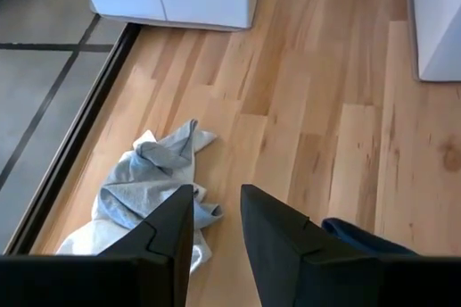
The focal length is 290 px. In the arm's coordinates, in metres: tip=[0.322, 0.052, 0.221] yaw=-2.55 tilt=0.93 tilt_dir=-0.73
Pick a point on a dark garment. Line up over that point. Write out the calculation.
Dark garment: pixel (358, 238)
Going straight down, the gripper lands at: (274, 276)
Offset right in the picture: about 0.086 m
Offset up in the picture: about 0.030 m
Picture right, in the arm's axes = (cos(yaw), sin(yaw)) = (cos(-2.55), sin(-2.55)) = (-0.830, -0.558)
Picture up, in the arm's axes = (-sin(yaw), cos(yaw)) = (0.558, -0.830)
Move = offset right * picture right + offset up * picture up = 0.086 * (-0.830, -0.558) + 0.030 * (0.558, -0.830) = (-0.055, -0.073) m
Goal = tip + move = (0.322, 0.052) + (-0.055, -0.073) = (0.267, -0.021) m
Length of the move = sqrt((-0.055)^2 + (-0.073)^2) = 0.091 m
Lined up before moving (within 0.02 m)? 0.091 >= 0.02, so no
